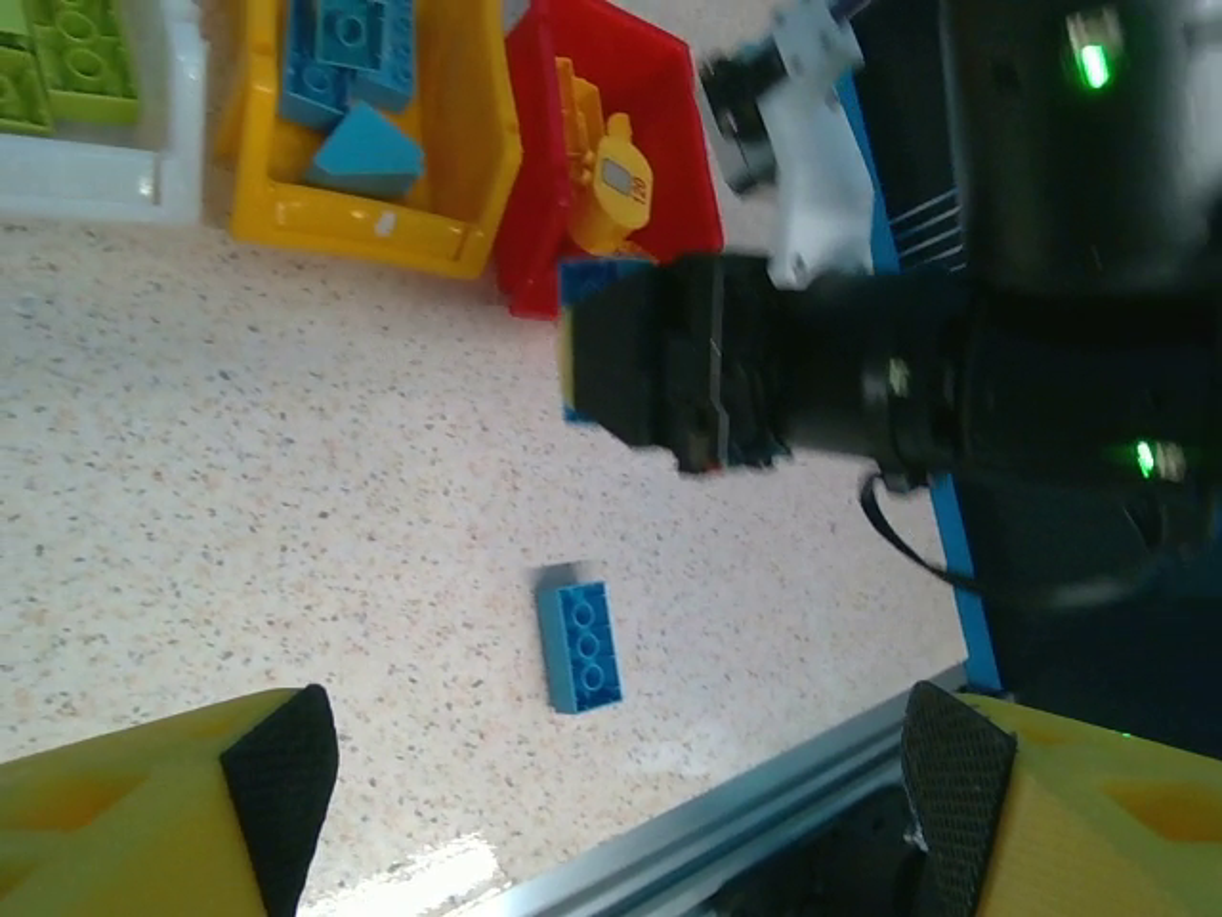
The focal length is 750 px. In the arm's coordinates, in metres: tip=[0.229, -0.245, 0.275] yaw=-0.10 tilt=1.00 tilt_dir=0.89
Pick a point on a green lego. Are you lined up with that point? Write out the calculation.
Green lego: pixel (86, 67)
Going straight down, the gripper lands at: (187, 701)
Error right in the image ≈ -0.081 m
Error up in the image ≈ 0.243 m
Image right, in the arm's axes = (cos(yaw), sin(yaw)) = (cos(-0.10), sin(-0.10)) = (0.995, -0.100)
Image up, in the arm's axes = (-sin(yaw), cos(yaw)) = (0.100, 0.995)
Move = error right · image right + error up · image up = -0.081 · (0.995, -0.100) + 0.243 · (0.100, 0.995) = (-0.056, 0.250) m
Target = tip + move = (0.229, -0.245) + (-0.056, 0.250) = (0.173, 0.005) m
Length of the move = √((-0.056)² + 0.250²) = 0.256 m
Lined up (within 0.02 m)? 0.256 ≥ 0.02, so no
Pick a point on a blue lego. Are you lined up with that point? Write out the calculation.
Blue lego: pixel (575, 616)
Going straight down, the gripper lands at: (187, 701)
Error right in the image ≈ 0.175 m
Error up in the image ≈ 0.045 m
Image right, in the arm's axes = (cos(yaw), sin(yaw)) = (cos(-0.10), sin(-0.10)) = (0.995, -0.100)
Image up, in the arm's axes = (-sin(yaw), cos(yaw)) = (0.100, 0.995)
Move = error right · image right + error up · image up = 0.175 · (0.995, -0.100) + 0.045 · (0.100, 0.995) = (0.179, 0.027) m
Target = tip + move = (0.229, -0.245) + (0.179, 0.027) = (0.408, -0.218) m
Length of the move = √(0.179² + 0.027²) = 0.181 m
Lined up (within 0.02 m)? 0.181 ≥ 0.02, so no
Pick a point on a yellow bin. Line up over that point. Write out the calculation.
Yellow bin: pixel (461, 115)
Going straight down, the gripper lands at: (187, 701)
Error right in the image ≈ 0.071 m
Error up in the image ≈ 0.288 m
Image right, in the arm's axes = (cos(yaw), sin(yaw)) = (cos(-0.10), sin(-0.10)) = (0.995, -0.100)
Image up, in the arm's axes = (-sin(yaw), cos(yaw)) = (0.100, 0.995)
Move = error right · image right + error up · image up = 0.071 · (0.995, -0.100) + 0.288 · (0.100, 0.995) = (0.099, 0.279) m
Target = tip + move = (0.229, -0.245) + (0.099, 0.279) = (0.328, 0.034) m
Length of the move = √(0.099² + 0.279²) = 0.296 m
Lined up to begin with (within 0.02 m)? 0.296 ≥ 0.02, so no
